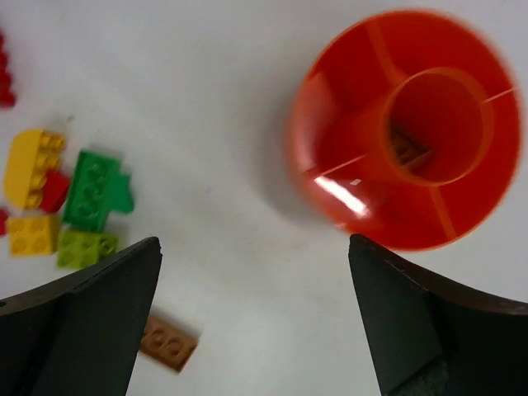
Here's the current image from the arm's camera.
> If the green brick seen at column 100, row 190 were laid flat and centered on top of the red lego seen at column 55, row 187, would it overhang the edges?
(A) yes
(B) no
A
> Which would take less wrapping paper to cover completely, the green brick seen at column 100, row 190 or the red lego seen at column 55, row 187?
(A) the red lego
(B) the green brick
A
